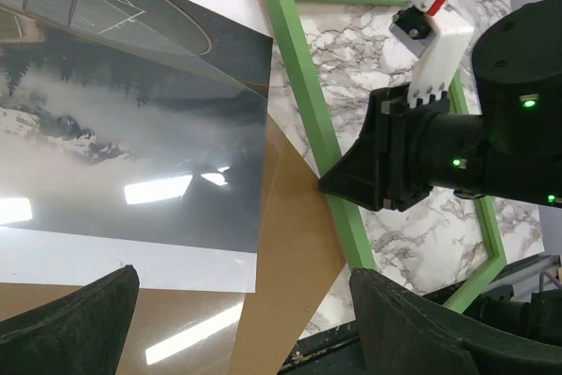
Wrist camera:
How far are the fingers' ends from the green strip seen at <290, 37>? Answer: 12.0 inches
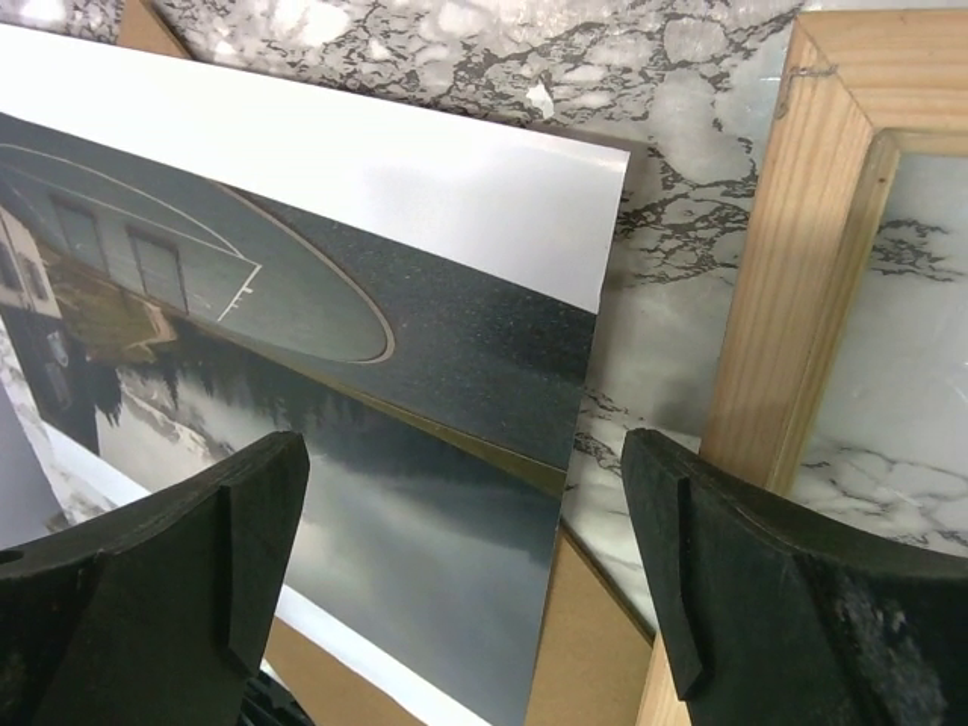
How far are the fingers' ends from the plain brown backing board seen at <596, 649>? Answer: 4.3 inches
